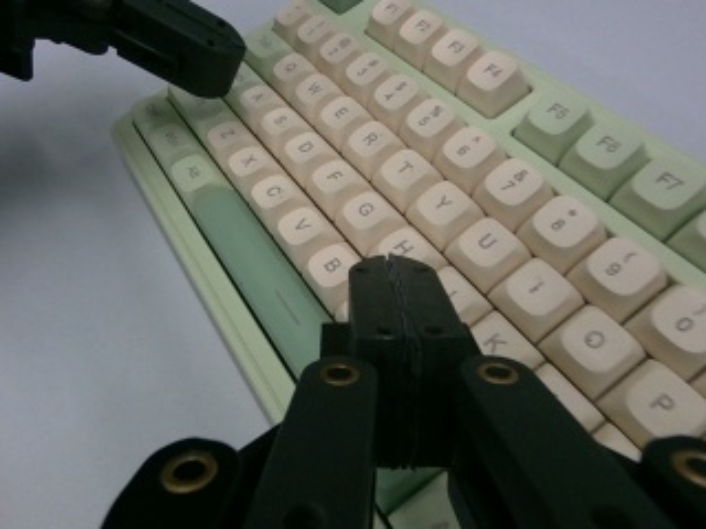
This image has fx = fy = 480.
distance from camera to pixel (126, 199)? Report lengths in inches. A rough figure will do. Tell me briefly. Maybe 8 inches.
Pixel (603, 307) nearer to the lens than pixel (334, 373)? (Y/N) N
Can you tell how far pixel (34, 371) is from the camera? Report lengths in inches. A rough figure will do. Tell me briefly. 7 inches, roughly.
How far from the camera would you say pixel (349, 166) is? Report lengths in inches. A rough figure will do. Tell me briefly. It's about 6 inches away.
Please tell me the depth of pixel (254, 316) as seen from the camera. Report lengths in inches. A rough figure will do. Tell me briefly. Approximately 6 inches.
